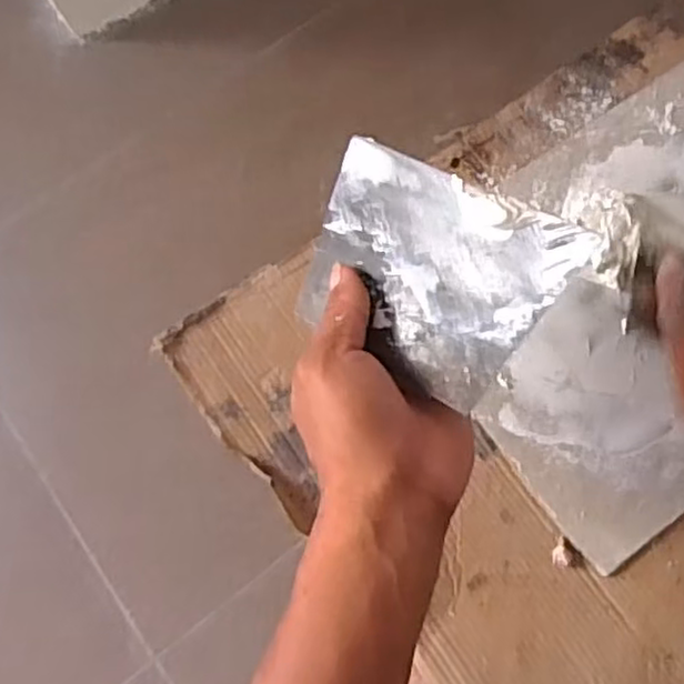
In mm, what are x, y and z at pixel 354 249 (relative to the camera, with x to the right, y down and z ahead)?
(8, -48, 393)

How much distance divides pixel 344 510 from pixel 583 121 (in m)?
0.35

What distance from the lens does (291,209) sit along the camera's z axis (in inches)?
21.48

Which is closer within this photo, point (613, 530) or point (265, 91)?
point (613, 530)

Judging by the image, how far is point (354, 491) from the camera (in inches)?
12.65

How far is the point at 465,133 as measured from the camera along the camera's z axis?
53.9cm

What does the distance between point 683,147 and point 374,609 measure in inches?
15.20

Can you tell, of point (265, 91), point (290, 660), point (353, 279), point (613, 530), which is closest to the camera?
point (290, 660)

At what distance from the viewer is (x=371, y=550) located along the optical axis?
1.045 feet

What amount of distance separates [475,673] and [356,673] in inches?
6.72

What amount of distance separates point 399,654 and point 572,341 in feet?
0.80

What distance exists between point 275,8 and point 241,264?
8.21 inches

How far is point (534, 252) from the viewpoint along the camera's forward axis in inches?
13.41

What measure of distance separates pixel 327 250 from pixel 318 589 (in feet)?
0.55

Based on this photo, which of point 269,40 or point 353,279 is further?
point 269,40

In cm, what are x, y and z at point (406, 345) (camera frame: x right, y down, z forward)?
(3.2, 0.1, 36.8)

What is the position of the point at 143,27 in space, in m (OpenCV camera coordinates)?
(-0.151, -0.244, 0.601)

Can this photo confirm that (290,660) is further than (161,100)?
No

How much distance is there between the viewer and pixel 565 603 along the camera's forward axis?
0.47 meters

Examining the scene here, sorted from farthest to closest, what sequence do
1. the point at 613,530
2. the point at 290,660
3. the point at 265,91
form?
the point at 265,91 → the point at 613,530 → the point at 290,660

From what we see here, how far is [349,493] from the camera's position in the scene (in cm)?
32.2

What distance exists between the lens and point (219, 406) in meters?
0.49

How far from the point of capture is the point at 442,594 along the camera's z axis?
0.47 m
